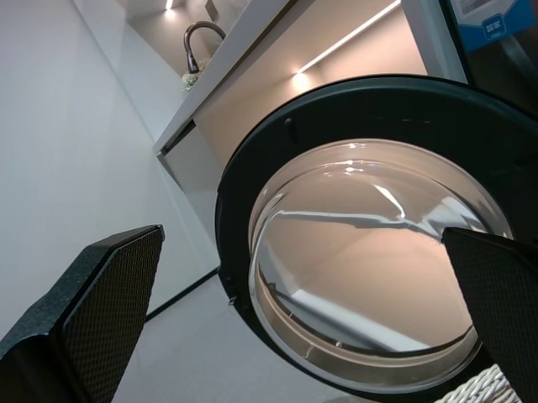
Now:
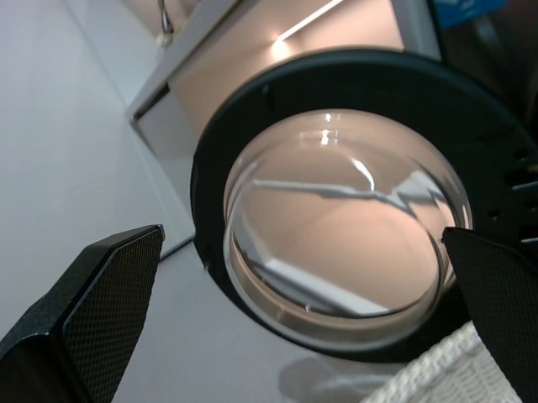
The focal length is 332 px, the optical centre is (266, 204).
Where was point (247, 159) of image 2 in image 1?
[272, 191]
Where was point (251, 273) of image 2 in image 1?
[278, 306]
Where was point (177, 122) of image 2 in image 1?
[202, 155]
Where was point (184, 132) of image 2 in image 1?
[209, 165]
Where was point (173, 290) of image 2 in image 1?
[199, 324]
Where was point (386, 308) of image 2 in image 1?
[426, 345]
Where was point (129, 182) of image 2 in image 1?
[157, 215]
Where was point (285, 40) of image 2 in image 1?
[305, 73]
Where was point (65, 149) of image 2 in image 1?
[96, 185]
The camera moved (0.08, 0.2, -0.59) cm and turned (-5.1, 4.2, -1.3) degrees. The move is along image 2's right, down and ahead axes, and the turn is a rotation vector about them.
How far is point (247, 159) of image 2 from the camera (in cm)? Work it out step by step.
Same point in image 1: (272, 191)
Lens distortion: small
Without the rotation = (272, 191) rotated by (5.1, -4.2, 1.3) degrees = (248, 161)
Disparity in y = 161 − 159 = 2 px, too small to triangulate
Depth ≈ 37.6 cm
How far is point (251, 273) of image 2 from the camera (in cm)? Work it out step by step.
Same point in image 1: (278, 306)
Lens distortion: small
Without the rotation = (278, 306) rotated by (5.1, -4.2, 1.3) degrees = (252, 274)
Disparity in x = 252 − 251 = 1 px, too small to triangulate
Depth ≈ 41.7 cm
